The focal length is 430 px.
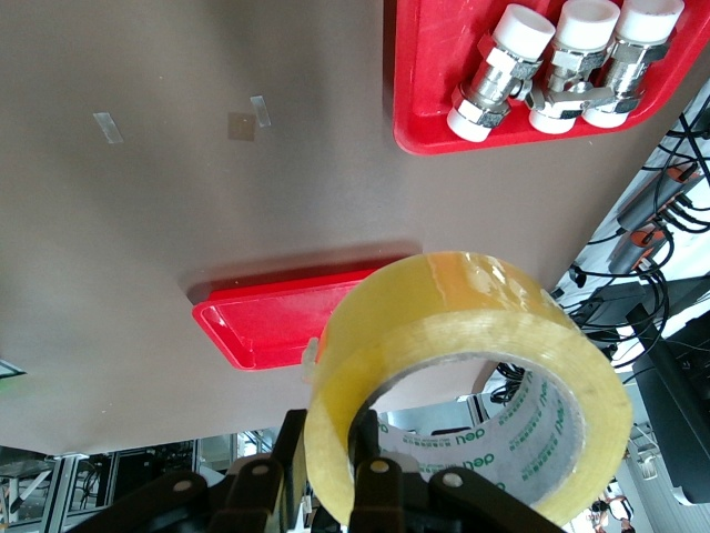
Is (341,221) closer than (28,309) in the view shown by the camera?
Yes

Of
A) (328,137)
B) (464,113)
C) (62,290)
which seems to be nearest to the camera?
(464,113)

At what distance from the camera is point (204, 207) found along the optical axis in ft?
1.517

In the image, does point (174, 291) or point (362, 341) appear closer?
point (362, 341)

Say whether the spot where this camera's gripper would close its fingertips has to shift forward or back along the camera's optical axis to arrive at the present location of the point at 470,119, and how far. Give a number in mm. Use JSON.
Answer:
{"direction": "forward", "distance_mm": 200}

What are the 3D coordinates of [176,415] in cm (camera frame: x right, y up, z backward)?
(-42.4, -33.7, -99.8)

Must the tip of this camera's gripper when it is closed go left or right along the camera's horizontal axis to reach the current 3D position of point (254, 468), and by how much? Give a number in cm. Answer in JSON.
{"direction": "left", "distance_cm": 1.8}

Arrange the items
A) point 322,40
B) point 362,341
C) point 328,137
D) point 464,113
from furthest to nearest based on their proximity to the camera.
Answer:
point 328,137 > point 464,113 > point 322,40 > point 362,341

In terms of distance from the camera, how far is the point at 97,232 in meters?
0.471

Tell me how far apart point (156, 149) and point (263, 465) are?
35.8cm

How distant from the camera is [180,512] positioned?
10.3 cm

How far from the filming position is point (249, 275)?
0.575 metres

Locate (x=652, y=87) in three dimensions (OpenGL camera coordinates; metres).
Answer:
(0.266, 0.166, -0.385)

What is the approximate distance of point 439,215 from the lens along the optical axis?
528mm

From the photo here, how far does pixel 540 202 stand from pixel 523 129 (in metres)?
0.162

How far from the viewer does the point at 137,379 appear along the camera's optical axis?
806 mm

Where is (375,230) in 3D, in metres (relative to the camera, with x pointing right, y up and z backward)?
(0.021, 0.051, -0.533)

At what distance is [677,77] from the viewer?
37.7 cm

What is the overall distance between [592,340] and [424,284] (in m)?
0.844

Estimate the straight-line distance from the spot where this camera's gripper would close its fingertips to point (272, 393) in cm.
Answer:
83.8

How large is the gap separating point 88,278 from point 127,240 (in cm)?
9.9

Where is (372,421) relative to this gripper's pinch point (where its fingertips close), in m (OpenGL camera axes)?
(0.015, 0.010, 0.016)

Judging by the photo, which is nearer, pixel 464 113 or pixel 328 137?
pixel 464 113

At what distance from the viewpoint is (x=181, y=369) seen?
794 mm

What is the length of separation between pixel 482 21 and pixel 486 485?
343 millimetres

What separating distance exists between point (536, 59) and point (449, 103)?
8.4 centimetres

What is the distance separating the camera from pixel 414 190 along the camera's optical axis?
19.12 inches
